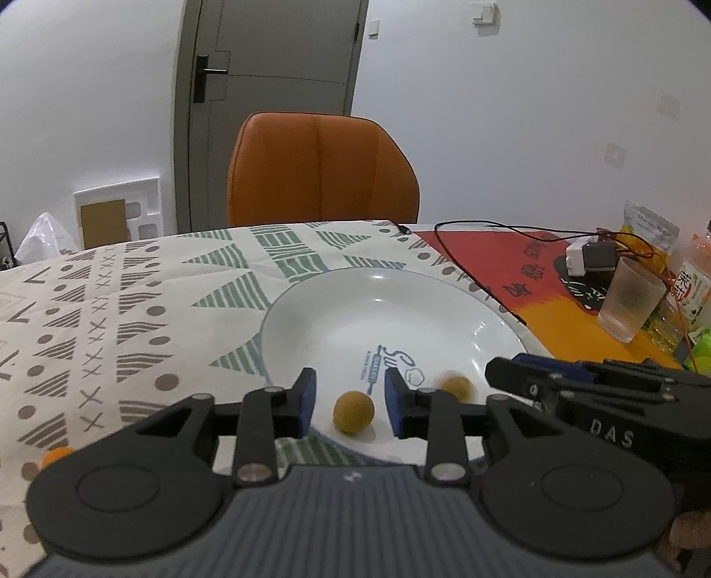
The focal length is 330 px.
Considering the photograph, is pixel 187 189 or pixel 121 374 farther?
pixel 187 189

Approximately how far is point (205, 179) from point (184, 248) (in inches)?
49.66

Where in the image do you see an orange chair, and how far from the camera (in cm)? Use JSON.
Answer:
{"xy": [319, 169], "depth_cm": 73.0}

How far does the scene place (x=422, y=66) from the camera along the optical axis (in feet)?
3.40

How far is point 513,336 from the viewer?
25.7cm

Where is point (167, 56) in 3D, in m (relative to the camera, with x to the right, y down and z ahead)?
(-0.818, -1.062, 0.990)

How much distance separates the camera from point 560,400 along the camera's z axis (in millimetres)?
115

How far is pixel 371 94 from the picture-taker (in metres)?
1.36

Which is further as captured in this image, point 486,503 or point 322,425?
point 322,425

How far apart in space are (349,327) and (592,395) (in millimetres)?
203

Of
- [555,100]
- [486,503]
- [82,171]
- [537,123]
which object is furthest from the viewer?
[82,171]

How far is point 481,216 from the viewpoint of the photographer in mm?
983

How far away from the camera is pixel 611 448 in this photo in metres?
0.05

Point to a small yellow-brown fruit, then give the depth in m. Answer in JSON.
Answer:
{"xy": [353, 411], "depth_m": 0.192}

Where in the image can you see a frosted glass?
[631,300]

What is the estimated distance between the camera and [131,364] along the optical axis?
0.21 metres

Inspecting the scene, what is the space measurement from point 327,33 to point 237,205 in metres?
1.32

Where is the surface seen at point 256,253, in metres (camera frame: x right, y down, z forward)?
(-0.115, -0.052, 0.380)

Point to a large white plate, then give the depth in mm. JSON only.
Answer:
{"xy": [337, 311], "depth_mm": 284}

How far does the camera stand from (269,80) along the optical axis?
1282 mm

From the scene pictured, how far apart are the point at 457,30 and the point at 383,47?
486mm
